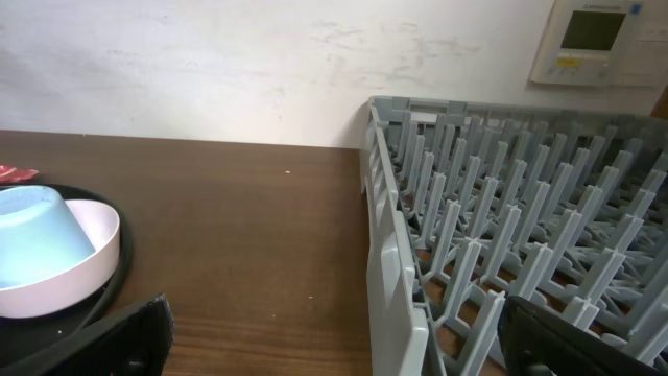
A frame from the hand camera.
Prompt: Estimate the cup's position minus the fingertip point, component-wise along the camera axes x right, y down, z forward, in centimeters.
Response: -22.5, 1.0, 17.0

